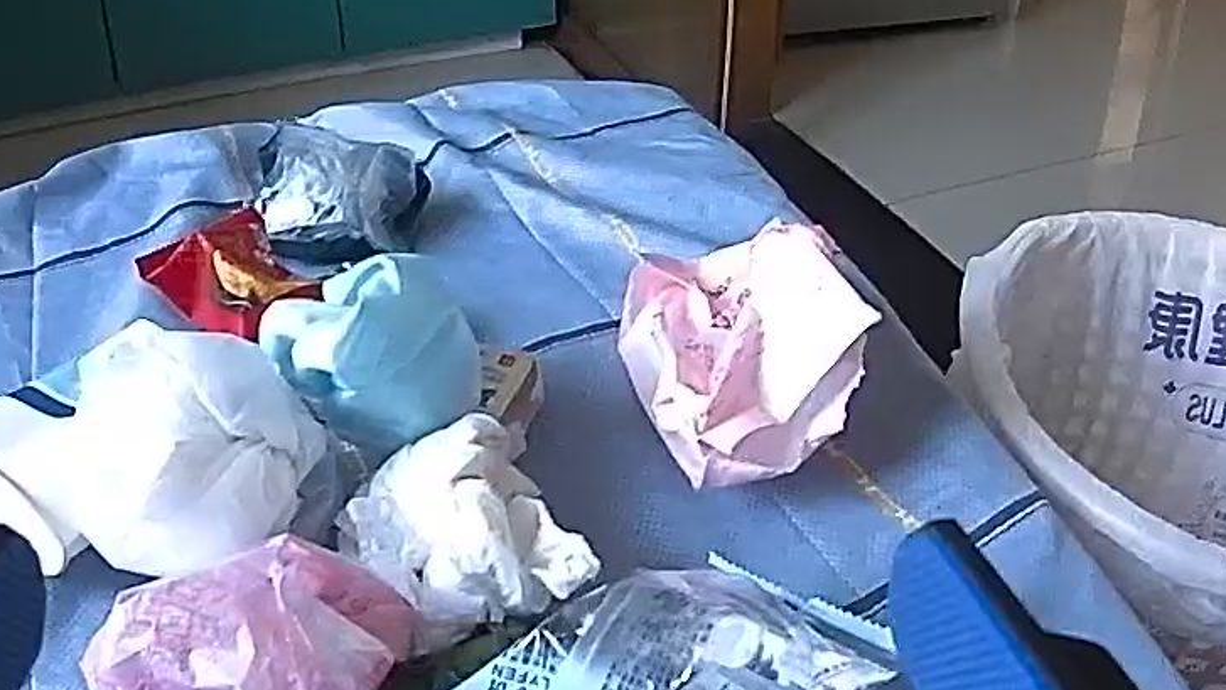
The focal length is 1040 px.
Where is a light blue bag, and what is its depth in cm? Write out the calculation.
Location: (380, 348)
Endpoints: (301, 399), (463, 307)
Size in the image = √((463 − 301)² + (399 − 307)²) = 186 px
Physical size ≈ 5.8 cm
Distance from the camera = focal length × physical size ÷ size in the image = 1040 × 5.8 ÷ 186 = 32.4 cm
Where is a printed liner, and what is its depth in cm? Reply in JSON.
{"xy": [1206, 441], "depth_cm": 50.0}
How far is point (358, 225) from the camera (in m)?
0.475
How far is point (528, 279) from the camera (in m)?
0.466
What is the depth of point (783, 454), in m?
0.319
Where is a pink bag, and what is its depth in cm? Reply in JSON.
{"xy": [245, 660], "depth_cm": 22.9}
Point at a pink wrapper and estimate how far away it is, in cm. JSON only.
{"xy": [742, 373], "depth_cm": 33.1}
